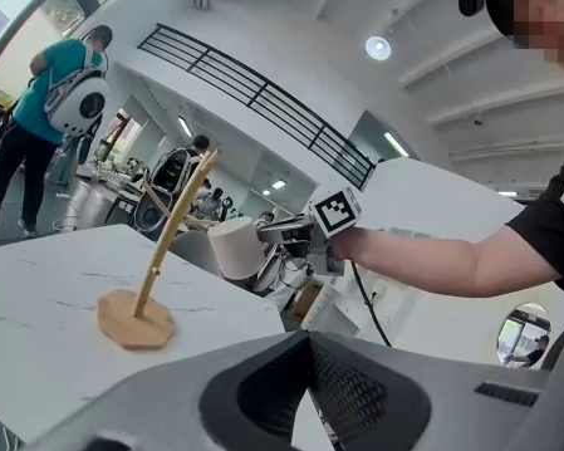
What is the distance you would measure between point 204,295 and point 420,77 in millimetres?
5656

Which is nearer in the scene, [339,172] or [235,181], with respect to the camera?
[339,172]

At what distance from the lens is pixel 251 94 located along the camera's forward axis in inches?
135.75

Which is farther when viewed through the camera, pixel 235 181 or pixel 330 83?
pixel 235 181

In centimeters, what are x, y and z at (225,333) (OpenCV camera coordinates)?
(-14.5, 26.3, 42.5)

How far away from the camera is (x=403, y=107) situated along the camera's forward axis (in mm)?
3849

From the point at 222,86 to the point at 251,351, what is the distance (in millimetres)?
4438

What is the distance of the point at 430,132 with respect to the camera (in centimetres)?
408.9

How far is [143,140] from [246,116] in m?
3.68

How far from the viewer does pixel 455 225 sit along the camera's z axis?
5.490 ft

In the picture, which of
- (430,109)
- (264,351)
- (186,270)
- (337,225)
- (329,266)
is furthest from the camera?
(430,109)

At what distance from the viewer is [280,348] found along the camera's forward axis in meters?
0.08

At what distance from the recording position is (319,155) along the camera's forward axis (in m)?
3.86

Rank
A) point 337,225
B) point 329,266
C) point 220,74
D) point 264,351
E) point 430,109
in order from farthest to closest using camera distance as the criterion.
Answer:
point 430,109 > point 220,74 > point 329,266 > point 337,225 > point 264,351

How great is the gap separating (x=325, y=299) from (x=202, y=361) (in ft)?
8.18

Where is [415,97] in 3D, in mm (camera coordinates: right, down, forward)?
(3255, -3367, 3649)

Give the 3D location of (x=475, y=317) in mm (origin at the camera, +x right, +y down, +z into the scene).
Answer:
(1686, 801, 1054)

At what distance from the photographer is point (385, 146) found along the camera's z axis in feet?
13.62

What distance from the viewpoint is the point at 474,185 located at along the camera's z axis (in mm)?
1649

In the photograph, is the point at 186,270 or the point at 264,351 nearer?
the point at 264,351

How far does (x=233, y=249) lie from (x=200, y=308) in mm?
263

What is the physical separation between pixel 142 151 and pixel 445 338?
746.4 centimetres

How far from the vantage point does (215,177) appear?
5.15 metres
